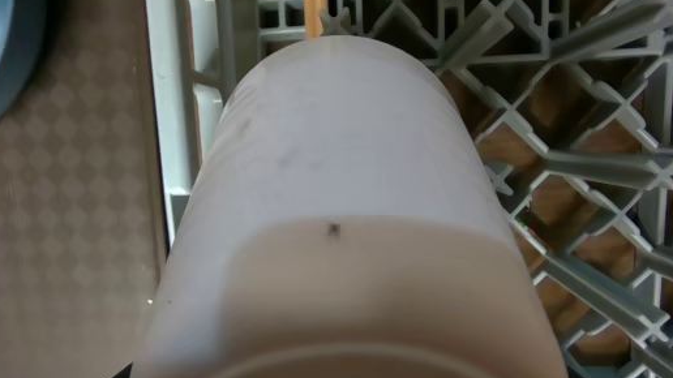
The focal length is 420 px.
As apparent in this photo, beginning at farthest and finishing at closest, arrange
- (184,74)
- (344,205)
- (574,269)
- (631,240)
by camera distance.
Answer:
(631,240) > (574,269) > (184,74) > (344,205)

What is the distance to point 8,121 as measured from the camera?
0.25 m

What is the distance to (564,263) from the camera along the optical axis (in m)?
0.20

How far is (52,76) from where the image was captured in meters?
0.24

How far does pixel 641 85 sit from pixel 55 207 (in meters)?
0.32

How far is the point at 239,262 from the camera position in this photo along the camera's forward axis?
0.199 ft

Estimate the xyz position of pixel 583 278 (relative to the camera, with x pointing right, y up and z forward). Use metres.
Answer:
(0.109, -0.039, 0.184)

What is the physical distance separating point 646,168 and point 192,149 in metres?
0.15

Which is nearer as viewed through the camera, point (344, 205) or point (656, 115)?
point (344, 205)

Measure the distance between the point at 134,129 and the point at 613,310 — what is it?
0.813ft

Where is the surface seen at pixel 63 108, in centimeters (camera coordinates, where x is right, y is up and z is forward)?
(-15.7, 4.6, 24.2)

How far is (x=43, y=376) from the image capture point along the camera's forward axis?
0.26 m

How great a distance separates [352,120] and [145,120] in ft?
0.63

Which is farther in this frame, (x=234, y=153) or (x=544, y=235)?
(x=544, y=235)

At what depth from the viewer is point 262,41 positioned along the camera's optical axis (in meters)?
0.22

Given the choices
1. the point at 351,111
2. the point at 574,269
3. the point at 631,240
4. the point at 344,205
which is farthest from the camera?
the point at 631,240

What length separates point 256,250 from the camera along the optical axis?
61 mm

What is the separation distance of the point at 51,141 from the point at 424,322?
26.4 centimetres

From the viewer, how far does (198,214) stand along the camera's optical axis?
0.08 meters

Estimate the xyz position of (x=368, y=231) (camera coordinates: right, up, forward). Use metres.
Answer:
(0.005, -0.006, 0.061)

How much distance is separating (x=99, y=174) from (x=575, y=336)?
11.02 inches

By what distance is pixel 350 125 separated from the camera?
0.269 ft

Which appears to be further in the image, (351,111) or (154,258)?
(154,258)
